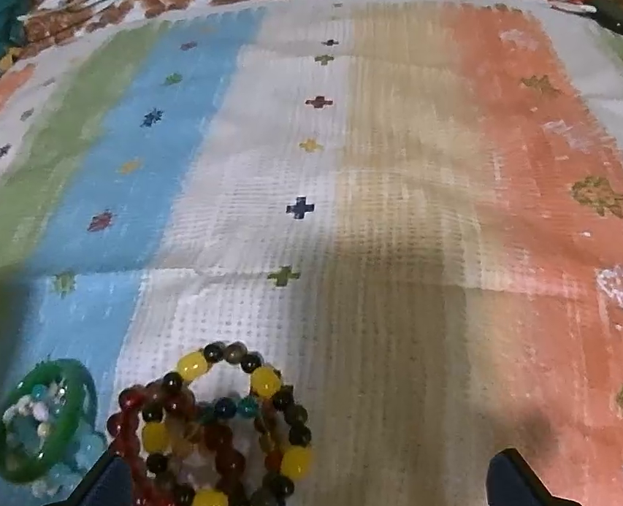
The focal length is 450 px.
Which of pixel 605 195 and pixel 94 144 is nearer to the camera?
pixel 605 195

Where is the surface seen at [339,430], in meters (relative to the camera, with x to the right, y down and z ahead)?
(0.012, 0.074, 0.179)

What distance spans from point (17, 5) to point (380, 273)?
899 millimetres

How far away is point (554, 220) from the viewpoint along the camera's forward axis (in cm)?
23.6

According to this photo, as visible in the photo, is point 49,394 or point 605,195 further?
point 605,195

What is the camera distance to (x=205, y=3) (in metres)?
0.53

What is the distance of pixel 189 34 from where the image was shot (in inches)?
18.00

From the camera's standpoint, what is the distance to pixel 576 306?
0.20m

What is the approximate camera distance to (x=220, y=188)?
283 millimetres

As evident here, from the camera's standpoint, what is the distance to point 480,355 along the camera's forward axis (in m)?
0.19

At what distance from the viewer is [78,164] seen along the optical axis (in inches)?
13.23

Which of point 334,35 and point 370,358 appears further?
point 334,35

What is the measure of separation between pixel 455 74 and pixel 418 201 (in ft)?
0.53

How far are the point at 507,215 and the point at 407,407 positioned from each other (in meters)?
0.13

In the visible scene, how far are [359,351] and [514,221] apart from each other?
0.12 metres

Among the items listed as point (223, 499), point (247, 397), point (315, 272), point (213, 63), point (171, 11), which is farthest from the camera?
point (171, 11)

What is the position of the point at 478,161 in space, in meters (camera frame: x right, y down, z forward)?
(0.105, -0.062, 0.272)

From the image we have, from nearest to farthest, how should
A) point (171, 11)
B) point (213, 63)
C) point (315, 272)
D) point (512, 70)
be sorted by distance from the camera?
point (315, 272) → point (512, 70) → point (213, 63) → point (171, 11)

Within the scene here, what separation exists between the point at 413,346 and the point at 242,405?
81 mm

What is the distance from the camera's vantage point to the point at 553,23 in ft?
1.36

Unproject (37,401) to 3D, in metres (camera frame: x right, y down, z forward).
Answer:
(-0.148, 0.073, 0.199)

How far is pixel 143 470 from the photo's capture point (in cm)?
17.4

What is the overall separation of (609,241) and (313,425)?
0.652 feet
